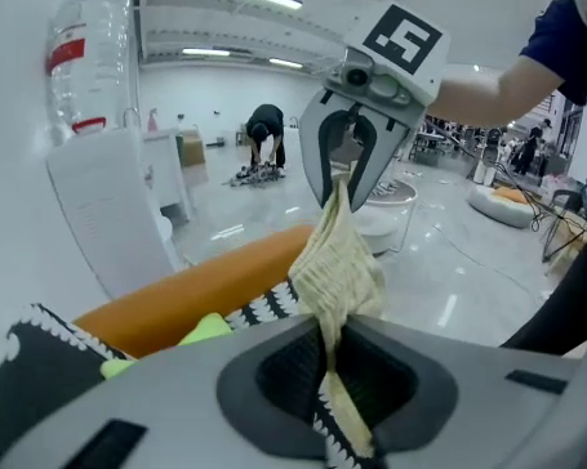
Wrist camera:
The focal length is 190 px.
Operator: Using depth, how far is the point at <207, 80> from the point at <231, 156>?
A: 0.6m
B: 1.0m
C: 2.7m
D: 1.6m
Robot: C
Operator: Of the point at <226, 141> and the point at <231, 156>, which sits deeper in the scene?
A: the point at <226, 141>
B: the point at <231, 156>
Robot: A
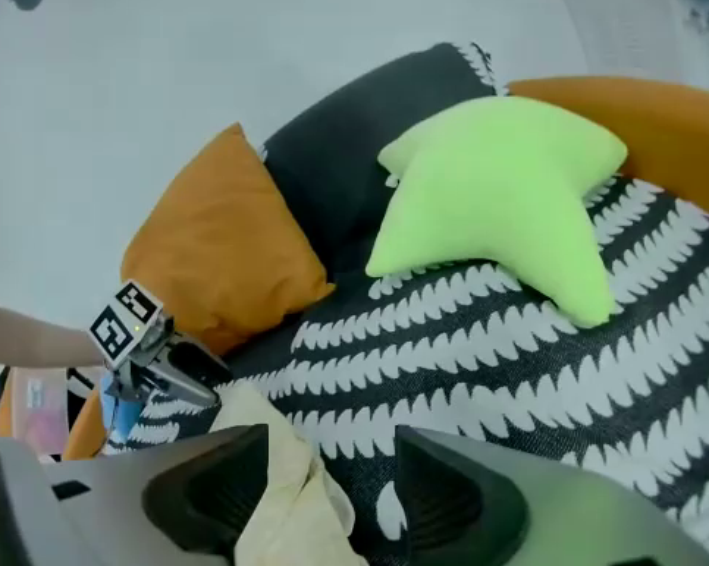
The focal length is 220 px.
Operator: Using depth, how far is the point at <449, 214> from the point at <316, 252>?
A: 0.3m
B: 0.5m
Robot: A
Operator: Of the point at <446, 163> and the point at <401, 305>, which sits deeper in the scene?
A: the point at <446, 163>
B: the point at <401, 305>
Robot: B
